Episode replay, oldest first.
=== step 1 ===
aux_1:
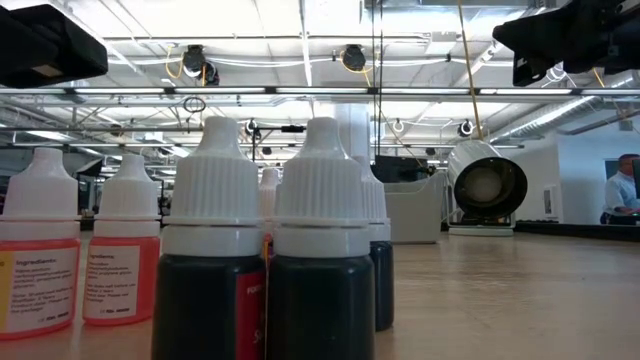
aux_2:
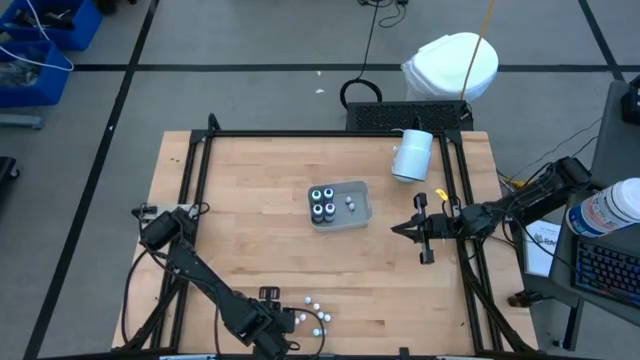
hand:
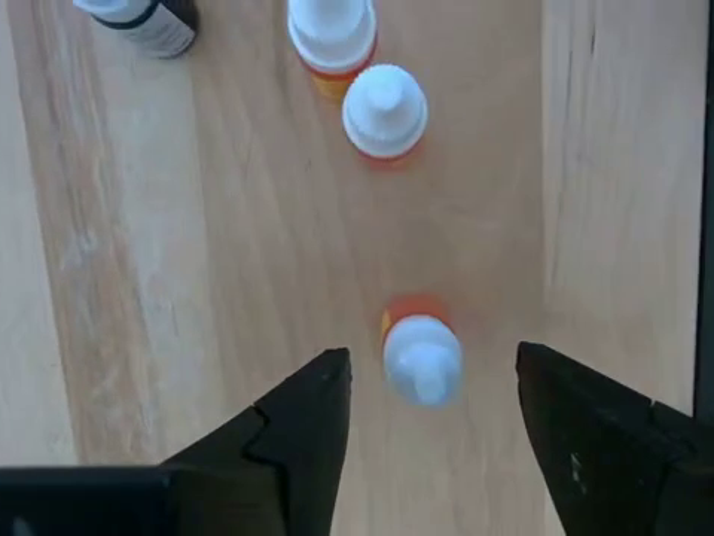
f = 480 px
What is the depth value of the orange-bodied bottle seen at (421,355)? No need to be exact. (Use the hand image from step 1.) 10cm
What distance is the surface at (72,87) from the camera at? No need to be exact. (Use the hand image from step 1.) 13cm
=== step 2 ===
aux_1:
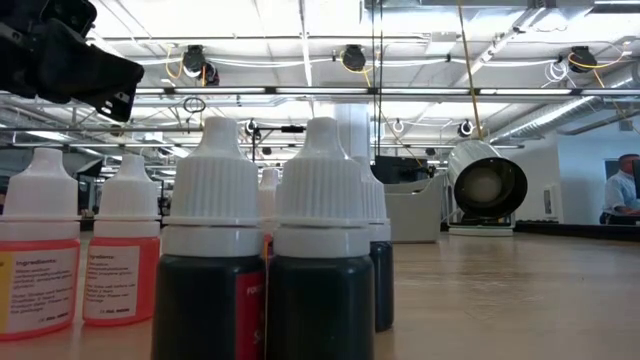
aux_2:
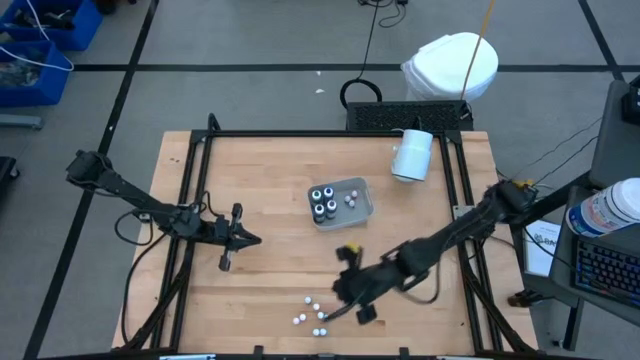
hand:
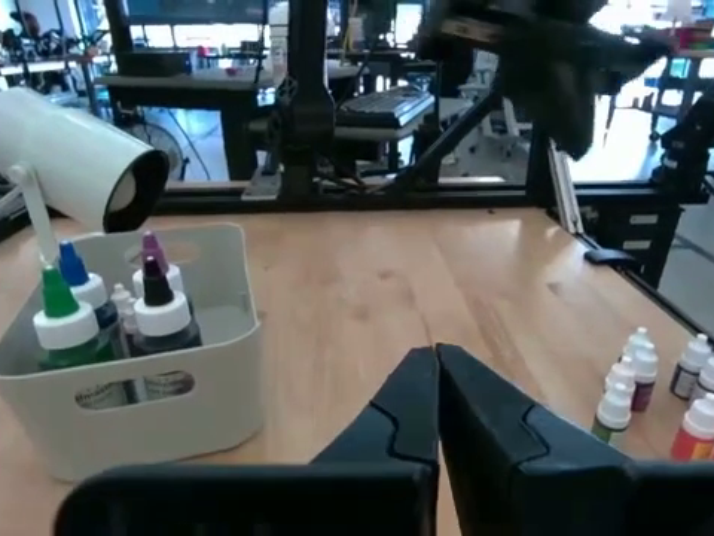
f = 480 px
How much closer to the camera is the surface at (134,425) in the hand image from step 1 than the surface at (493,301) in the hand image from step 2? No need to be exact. 32cm
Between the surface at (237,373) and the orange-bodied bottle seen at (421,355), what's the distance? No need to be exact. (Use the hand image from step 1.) 7cm
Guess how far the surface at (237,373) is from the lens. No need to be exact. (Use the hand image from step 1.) 14cm
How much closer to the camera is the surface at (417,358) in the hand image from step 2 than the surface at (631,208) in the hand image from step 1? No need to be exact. 3cm
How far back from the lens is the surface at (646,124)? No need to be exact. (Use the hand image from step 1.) 13cm
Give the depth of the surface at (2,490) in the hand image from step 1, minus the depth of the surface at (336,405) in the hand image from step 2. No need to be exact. -30cm
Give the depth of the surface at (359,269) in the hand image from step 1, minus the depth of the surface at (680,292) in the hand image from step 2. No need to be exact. -193cm
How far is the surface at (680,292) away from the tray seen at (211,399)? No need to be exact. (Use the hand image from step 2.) 236cm
